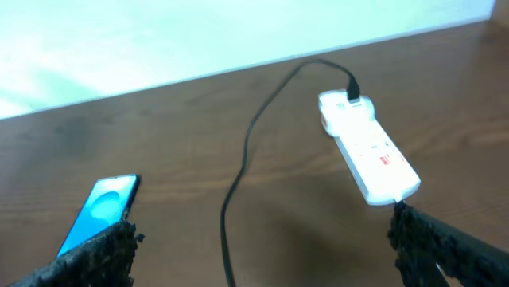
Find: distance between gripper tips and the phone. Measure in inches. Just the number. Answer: 13.3
